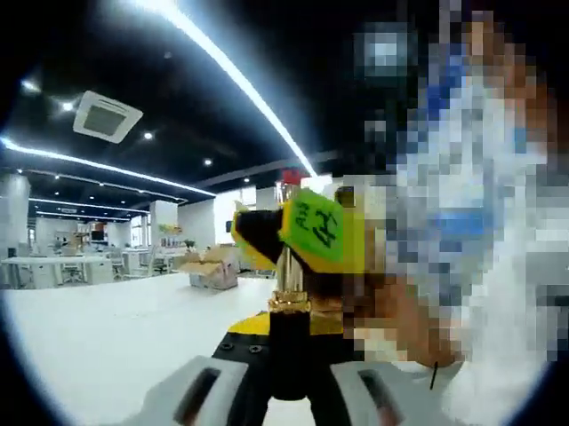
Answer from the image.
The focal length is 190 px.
**What's the distance between the spot at (244, 100) and the spot at (330, 93) in feet?**
4ft

**The spot at (356, 101) and the spot at (180, 214): which of them is farther from the lens?**
The spot at (180, 214)

**Looking at this photo, is the spot at (332, 86) farther from the camera than the spot at (159, 216)? (Y/N)**
N

**What depth would a depth sensor at the camera report for the spot at (269, 98) in feet?**
7ft

**Distance of the spot at (244, 100) from the lens in feet?**
7ft

**Estimate the distance from the camera to the spot at (330, 93). Measure in feet.**
7ft

